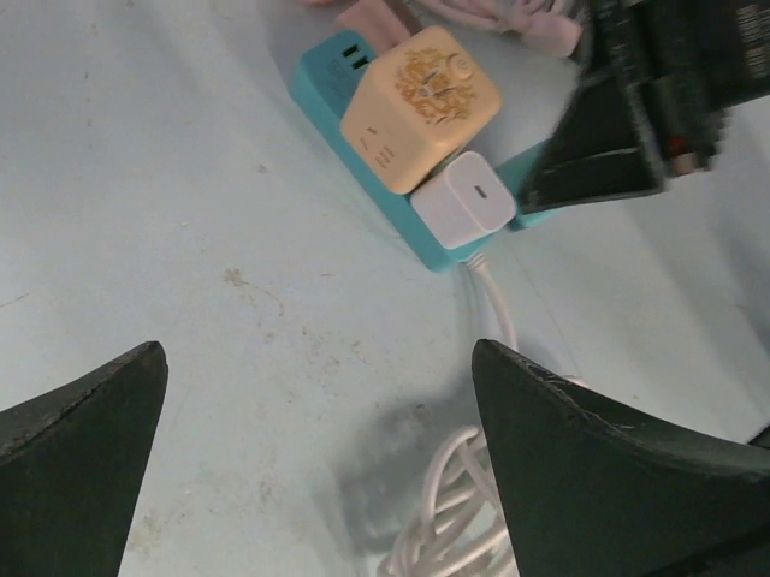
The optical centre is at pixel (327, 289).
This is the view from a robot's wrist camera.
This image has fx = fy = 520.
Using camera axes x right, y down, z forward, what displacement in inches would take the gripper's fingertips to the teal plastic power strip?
0.2, -6.0, 6.4
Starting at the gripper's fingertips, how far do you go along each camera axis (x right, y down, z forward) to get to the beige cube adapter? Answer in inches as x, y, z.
1.9, -4.3, 4.0
